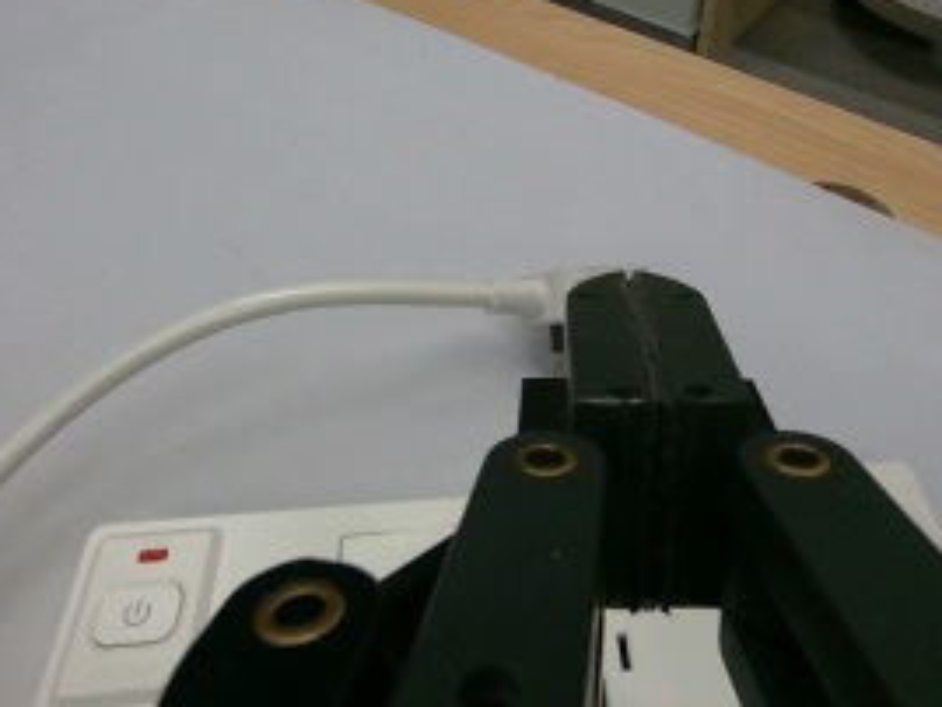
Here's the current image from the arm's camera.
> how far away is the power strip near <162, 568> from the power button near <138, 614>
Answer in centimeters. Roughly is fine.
distance from the power button near <138, 614> to the power strip near <162, 568> is roughly 1 centimetre
